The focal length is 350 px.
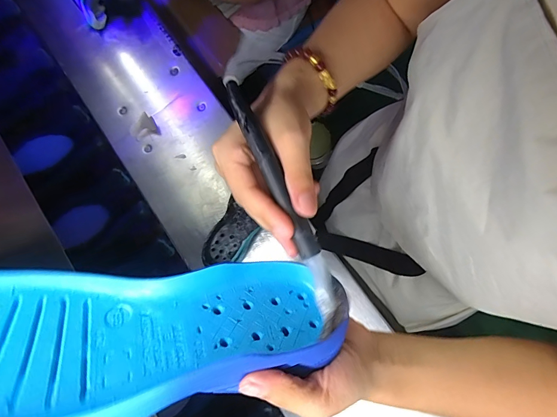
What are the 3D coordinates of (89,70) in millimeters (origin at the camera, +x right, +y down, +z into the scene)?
(-416, -305, 783)

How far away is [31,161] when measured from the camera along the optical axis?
0.78m

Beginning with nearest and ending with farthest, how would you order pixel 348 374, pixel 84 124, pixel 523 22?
pixel 523 22, pixel 348 374, pixel 84 124

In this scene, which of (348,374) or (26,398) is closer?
(26,398)

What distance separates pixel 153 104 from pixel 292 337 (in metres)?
0.69

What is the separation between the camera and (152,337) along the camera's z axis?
0.678ft

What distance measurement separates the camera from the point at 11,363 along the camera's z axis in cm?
17.8

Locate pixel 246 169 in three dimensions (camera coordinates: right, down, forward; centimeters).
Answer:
(-2.1, -2.5, 22.5)

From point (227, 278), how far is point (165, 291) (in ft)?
0.13

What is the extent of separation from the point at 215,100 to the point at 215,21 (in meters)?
0.27

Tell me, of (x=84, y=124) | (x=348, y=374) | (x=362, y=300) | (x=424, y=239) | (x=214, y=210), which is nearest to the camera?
(x=348, y=374)

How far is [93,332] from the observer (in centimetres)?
20.3

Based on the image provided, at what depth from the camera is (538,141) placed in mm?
168

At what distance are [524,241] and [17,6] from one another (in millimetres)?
1200

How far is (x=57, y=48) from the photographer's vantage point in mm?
809

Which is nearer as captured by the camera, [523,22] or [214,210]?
[523,22]

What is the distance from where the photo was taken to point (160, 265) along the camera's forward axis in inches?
29.16

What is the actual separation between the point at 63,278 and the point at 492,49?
0.28m

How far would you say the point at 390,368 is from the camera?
241mm

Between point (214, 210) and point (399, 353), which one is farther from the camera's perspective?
point (214, 210)

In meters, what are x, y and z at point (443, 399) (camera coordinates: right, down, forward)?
(0.119, 0.138, 0.249)

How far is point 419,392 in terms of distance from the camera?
0.24 meters

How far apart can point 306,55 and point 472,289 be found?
22.9 centimetres
